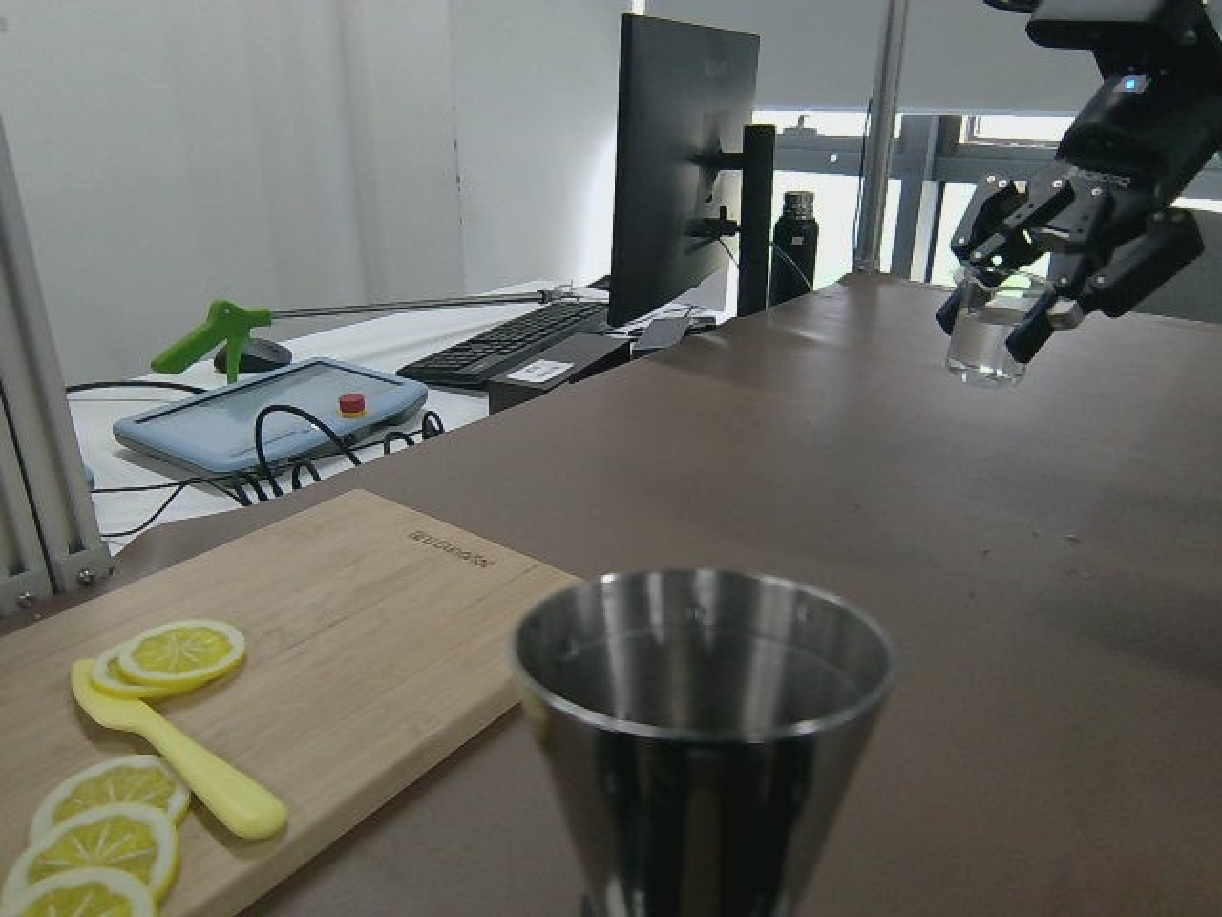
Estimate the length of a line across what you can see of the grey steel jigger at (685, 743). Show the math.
Actual size: about 5.9 cm
Edge pixels: (539, 743), (863, 743)
Size in pixels = 863 - 539 = 324 px
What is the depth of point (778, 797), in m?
0.151
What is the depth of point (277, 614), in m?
0.485
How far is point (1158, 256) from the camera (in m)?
0.468
